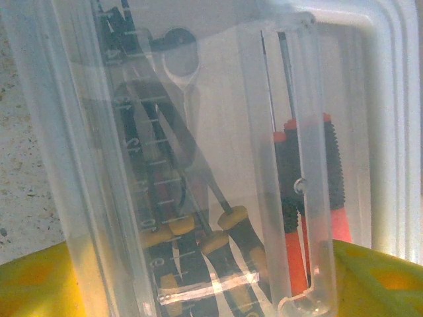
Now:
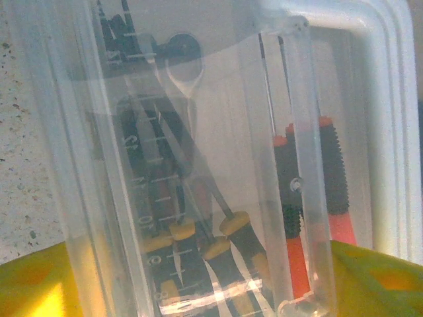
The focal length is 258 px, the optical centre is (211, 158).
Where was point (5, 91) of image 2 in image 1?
out of view
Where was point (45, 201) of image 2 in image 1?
[16, 194]
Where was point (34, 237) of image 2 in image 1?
[5, 234]
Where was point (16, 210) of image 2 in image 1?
out of view
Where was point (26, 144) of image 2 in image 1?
out of view
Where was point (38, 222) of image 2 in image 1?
[9, 219]
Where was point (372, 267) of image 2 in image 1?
on the gripper
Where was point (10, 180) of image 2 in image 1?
out of view
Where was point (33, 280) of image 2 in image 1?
on the gripper
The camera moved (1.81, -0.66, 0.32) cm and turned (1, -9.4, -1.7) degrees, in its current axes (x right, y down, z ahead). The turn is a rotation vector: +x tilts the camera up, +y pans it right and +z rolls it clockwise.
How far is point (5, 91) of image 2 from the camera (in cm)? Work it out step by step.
Same point in image 1: out of view, so can't triangulate
Depth by eye ≈ 16.2 cm
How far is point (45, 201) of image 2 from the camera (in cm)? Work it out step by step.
Same point in image 1: (16, 194)
Lens distortion: small
Without the rotation = (16, 194) rotated by (-1, 9.4, 1.7) degrees = (74, 190)
Disparity in x = 74 − 45 = 29 px
Pixels from centre = 74 − 211 = -137 px
Depth = (focal length × move right − pixels from centre × move ahead) ÷ disparity = (258 × 1.81 − (-137) × 0.32) ÷ 29 = (466.98 − (-43.84)) ÷ 29 = 510.82 ÷ 29 = 17.6 cm
